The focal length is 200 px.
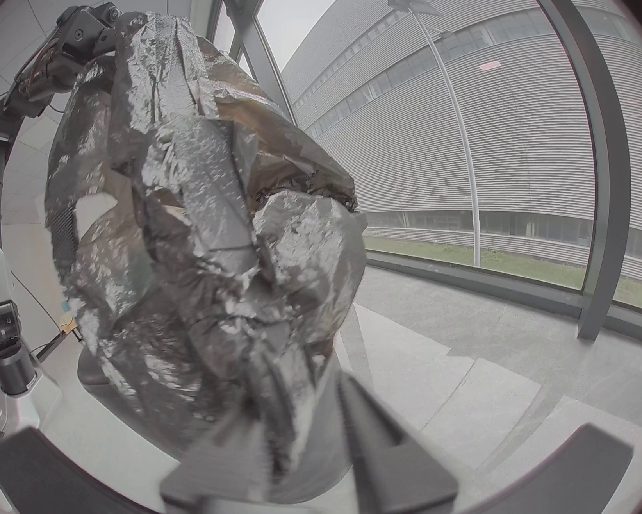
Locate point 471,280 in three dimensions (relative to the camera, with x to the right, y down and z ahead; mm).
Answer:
(551, 78, 644)

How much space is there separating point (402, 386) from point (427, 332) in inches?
7.78

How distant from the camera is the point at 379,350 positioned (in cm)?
57.2

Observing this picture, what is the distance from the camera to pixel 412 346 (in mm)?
537

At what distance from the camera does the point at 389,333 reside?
2.039 feet

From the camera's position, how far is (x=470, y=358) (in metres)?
0.421

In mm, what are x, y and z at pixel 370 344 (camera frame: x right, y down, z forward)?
(160, 278, 608)

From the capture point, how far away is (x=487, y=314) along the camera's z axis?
518mm

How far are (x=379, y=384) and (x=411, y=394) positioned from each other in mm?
87

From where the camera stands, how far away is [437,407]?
13.79 inches

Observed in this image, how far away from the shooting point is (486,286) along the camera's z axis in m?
0.597

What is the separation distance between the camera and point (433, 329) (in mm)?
566

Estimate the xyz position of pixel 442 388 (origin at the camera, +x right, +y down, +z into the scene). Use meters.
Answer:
(0.295, 0.304, 0.387)

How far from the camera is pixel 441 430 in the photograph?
0.298m
